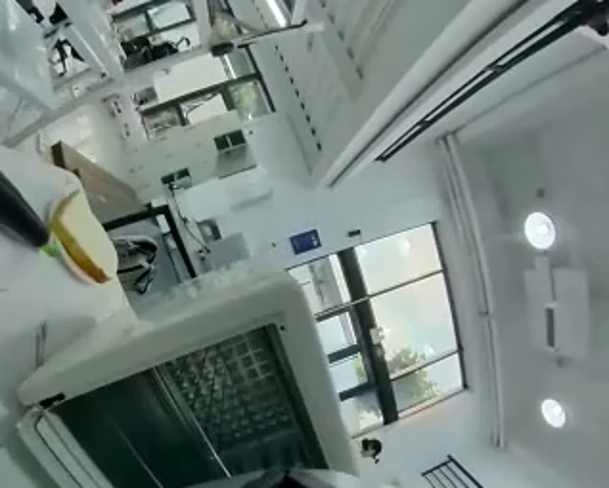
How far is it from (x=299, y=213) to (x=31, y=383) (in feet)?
14.758

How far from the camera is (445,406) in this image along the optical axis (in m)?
4.621

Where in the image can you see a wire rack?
(226, 383)

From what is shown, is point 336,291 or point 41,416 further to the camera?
point 336,291

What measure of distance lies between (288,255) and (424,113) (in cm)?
274.5

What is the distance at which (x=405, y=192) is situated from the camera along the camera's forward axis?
501.5 centimetres

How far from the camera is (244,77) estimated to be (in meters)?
4.687

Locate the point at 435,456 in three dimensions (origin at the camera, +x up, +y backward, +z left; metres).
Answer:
(-3.939, -4.391, -2.699)

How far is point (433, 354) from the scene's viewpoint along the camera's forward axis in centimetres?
508.6

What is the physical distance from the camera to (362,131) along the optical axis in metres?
2.955

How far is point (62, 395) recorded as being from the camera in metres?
0.175

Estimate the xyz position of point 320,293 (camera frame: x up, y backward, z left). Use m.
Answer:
(-0.809, -4.750, -0.275)

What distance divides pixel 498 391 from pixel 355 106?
5.070 meters

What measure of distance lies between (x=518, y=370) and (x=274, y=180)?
16.945 ft

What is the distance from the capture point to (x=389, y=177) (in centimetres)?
495.3

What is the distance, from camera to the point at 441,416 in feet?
14.993

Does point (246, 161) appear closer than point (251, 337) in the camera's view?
No
